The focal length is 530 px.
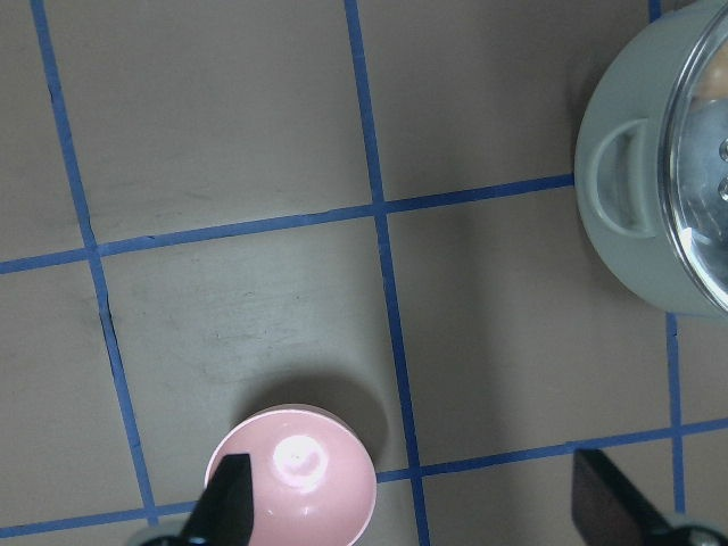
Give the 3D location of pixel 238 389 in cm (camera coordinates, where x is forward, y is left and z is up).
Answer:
(45.6, 11.3, -10.2)

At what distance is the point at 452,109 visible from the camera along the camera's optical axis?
42.5 centimetres

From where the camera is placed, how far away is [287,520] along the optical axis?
17.95 inches

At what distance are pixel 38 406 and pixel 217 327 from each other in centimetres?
17.2

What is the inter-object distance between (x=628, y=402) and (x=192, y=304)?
0.391 meters

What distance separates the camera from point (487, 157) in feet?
1.416

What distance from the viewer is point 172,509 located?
47.1cm

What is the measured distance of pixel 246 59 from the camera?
0.414 m

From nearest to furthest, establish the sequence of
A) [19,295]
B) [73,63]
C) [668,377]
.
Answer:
[73,63] → [19,295] → [668,377]

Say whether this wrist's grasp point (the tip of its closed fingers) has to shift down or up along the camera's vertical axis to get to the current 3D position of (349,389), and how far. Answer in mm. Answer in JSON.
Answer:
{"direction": "down", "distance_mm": 44}

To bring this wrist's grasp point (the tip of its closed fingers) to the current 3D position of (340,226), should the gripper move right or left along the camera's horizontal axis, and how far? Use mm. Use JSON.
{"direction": "left", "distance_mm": 35}

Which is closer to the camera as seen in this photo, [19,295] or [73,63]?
[73,63]

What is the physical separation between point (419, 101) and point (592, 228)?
0.166 meters

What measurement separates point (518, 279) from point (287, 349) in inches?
8.13

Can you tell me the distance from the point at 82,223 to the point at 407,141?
274mm

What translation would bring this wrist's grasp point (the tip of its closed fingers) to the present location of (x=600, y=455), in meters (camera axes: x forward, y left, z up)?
(-0.022, -0.049, 0.010)

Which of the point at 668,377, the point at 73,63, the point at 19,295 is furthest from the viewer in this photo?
the point at 668,377

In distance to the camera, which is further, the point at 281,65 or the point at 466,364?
the point at 466,364

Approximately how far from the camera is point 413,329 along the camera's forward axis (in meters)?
0.452

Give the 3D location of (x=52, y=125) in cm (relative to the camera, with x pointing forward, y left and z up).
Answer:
(41.6, 25.1, 11.6)

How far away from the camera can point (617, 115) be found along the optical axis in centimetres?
34.5

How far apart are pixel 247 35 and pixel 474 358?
32.4 centimetres

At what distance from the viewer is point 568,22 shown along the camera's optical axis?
41.7 centimetres

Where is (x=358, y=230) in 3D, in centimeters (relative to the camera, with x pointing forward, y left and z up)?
(43.8, 0.8, 3.5)

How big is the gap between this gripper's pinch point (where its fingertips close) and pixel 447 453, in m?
0.333

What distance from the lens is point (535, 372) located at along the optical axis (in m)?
0.462

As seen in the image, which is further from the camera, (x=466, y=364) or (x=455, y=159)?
(x=466, y=364)
